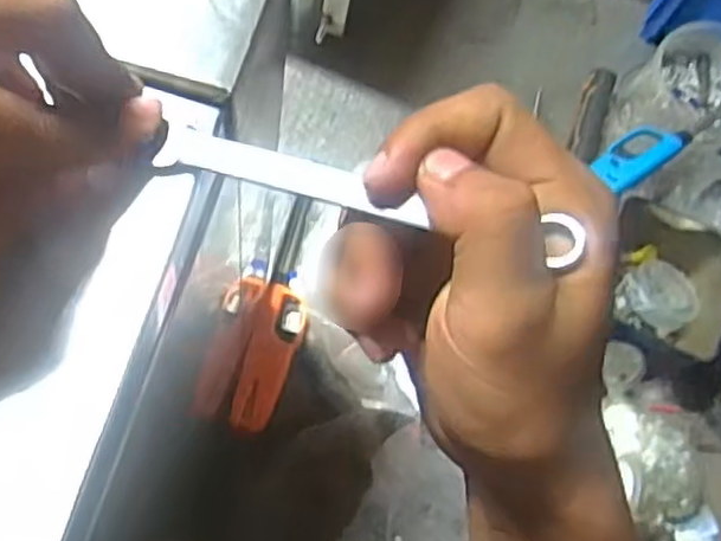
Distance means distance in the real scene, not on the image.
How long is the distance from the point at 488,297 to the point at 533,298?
1.2cm

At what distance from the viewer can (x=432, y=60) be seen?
2.786 ft

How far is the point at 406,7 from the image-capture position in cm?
86.3

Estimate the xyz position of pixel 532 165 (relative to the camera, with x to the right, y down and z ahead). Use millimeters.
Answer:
(47, -30, 223)

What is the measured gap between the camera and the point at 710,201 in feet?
2.539

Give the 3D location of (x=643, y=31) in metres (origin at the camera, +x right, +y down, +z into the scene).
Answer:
(0.308, -0.265, 0.874)

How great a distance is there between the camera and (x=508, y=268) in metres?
0.204

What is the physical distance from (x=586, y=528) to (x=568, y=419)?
0.121 ft

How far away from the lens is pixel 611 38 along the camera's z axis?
87.4 centimetres

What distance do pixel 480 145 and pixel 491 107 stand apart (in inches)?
0.44

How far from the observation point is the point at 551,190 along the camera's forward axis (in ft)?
0.733

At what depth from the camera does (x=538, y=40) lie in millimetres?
851

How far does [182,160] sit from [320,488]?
43.0 cm

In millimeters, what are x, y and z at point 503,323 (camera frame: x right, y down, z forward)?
(36, 13, 208)

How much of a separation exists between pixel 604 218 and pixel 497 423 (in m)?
0.064

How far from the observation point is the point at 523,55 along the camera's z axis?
0.846 meters

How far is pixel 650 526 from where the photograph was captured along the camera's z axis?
65.8 cm
